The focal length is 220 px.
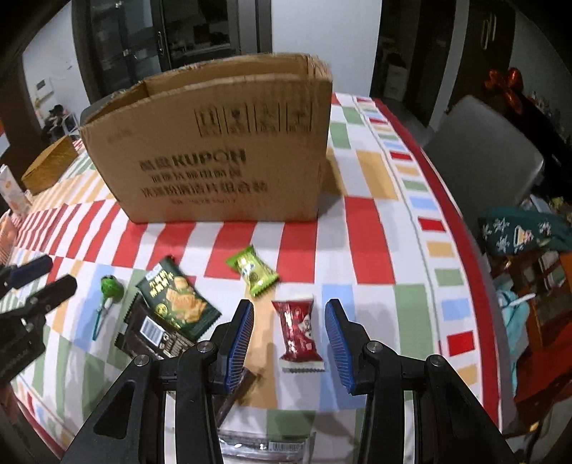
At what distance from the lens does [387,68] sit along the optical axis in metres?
2.156

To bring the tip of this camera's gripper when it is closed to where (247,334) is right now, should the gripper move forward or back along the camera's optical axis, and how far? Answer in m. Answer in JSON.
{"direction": "back", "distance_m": 0.025}

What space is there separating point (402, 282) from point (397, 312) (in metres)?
0.033

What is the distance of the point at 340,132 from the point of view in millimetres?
353

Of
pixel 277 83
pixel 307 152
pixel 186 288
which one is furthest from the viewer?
pixel 186 288

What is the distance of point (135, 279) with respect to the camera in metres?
0.196

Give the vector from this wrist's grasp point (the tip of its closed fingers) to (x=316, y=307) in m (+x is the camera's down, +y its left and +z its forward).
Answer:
(0.017, -0.022, 0.055)

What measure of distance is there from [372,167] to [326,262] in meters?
0.180

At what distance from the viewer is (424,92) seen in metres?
1.918

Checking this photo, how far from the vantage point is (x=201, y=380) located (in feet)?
0.195

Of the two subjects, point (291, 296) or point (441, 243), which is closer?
point (291, 296)

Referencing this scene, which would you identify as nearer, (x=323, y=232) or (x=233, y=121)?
(x=233, y=121)

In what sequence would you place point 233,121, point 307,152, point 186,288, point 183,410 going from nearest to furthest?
point 183,410
point 233,121
point 307,152
point 186,288

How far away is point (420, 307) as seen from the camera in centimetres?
17.9

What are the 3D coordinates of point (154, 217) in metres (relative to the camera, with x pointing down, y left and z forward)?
(-0.034, 0.160, 0.225)

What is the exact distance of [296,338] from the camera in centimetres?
15.4

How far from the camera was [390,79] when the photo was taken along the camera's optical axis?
227.5 cm

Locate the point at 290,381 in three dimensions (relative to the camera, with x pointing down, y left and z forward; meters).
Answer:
(0.106, -0.001, 0.149)

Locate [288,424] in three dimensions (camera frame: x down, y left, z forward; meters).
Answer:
(0.138, 0.000, 0.128)

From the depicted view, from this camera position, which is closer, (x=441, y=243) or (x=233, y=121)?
(x=233, y=121)

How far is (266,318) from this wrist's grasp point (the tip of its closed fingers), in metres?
0.059

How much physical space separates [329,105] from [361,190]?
156mm

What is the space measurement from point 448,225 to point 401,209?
74 millimetres

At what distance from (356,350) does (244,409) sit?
0.120 m

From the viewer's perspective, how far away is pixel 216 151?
0.507 ft

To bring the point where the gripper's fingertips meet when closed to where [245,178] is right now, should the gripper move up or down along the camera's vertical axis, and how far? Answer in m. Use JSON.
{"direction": "up", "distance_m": 0.094}

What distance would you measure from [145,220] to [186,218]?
62mm
